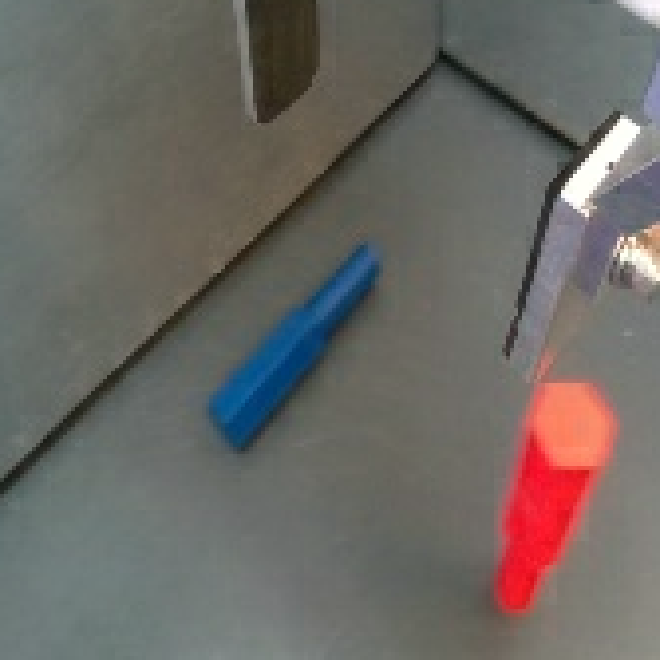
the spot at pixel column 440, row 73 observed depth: 16 inches
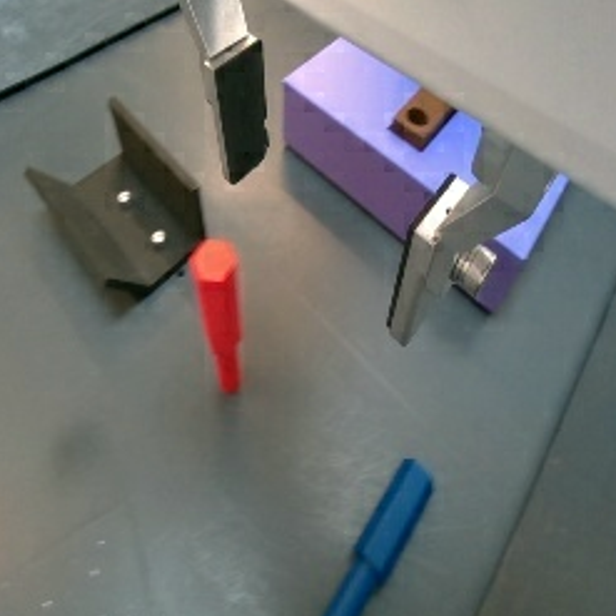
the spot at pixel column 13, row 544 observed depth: 9 inches
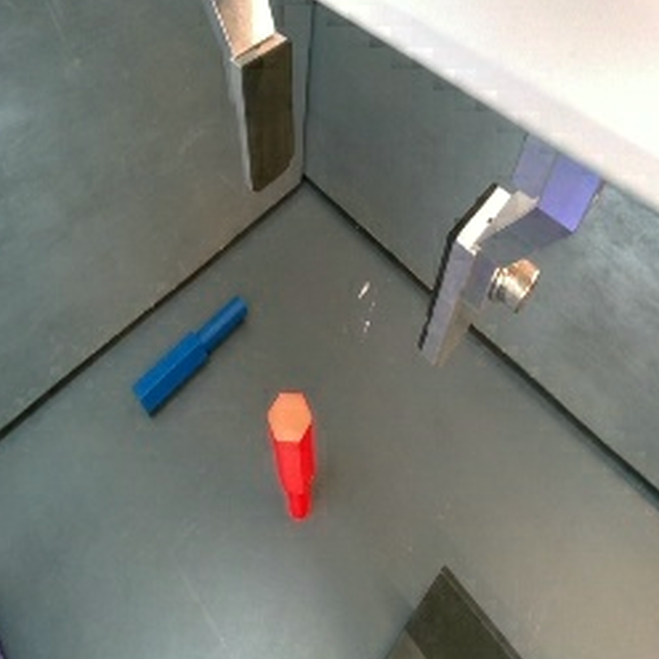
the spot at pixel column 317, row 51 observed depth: 17 inches
